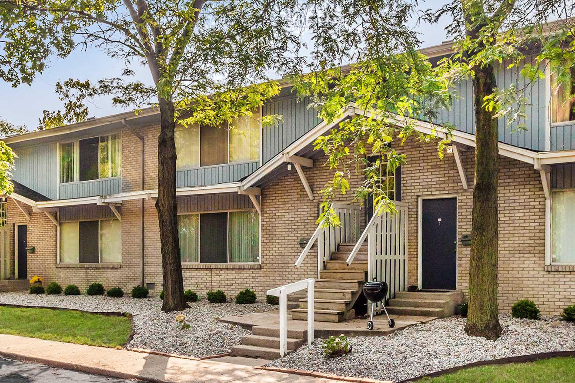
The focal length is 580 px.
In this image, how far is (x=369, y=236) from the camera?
1233 cm

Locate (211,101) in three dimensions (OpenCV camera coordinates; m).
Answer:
(-1.92, -2.27, 14.86)

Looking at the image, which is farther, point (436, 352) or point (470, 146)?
point (470, 146)

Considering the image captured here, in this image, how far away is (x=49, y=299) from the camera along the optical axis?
18.6 metres

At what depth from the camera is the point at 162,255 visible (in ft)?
47.4

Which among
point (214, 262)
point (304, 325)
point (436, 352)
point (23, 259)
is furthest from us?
point (23, 259)

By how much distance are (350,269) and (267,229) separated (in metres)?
4.39

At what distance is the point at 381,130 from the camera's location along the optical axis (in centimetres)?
1051

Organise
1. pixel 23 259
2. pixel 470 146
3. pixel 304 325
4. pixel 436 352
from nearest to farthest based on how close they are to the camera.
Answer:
pixel 436 352
pixel 304 325
pixel 470 146
pixel 23 259

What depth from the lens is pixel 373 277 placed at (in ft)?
40.0

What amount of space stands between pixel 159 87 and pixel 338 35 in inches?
161

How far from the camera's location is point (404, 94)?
33.8 feet

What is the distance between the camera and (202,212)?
1823 centimetres

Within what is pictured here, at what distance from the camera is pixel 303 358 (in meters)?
9.20

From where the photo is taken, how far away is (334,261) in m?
13.0

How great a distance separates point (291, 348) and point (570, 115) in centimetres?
776

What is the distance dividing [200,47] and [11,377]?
655 cm

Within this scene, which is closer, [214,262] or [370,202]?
[370,202]

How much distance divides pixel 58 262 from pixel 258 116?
34.0 feet

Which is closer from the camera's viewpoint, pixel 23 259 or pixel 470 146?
pixel 470 146

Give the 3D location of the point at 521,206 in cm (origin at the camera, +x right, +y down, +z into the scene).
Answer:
(516, 34, 1263)

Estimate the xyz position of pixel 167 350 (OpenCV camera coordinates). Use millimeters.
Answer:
(-2192, 2926, 10431)

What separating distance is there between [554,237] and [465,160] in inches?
100
